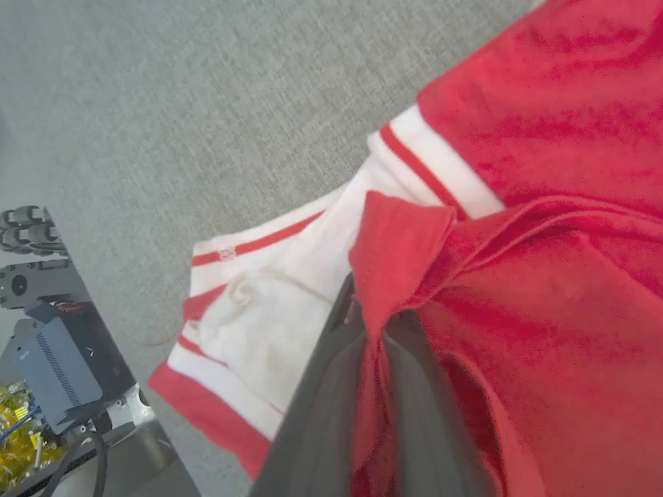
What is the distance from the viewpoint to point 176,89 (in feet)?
0.462

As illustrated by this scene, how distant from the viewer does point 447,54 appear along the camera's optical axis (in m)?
0.107

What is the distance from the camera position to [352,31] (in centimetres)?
11.4

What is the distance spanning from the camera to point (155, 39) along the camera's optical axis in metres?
0.141

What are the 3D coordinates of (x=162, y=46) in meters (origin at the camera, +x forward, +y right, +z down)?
(0.140, -0.068, -0.082)

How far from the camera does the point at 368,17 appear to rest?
0.112 meters

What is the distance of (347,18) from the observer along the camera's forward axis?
114 millimetres

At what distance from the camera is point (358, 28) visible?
114mm

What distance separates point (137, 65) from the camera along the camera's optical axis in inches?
5.79

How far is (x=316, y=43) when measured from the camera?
119mm

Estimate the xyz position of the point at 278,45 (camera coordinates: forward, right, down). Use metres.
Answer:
(0.123, -0.019, -0.074)

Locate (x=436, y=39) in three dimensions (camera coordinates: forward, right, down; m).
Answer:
(0.107, 0.034, -0.069)
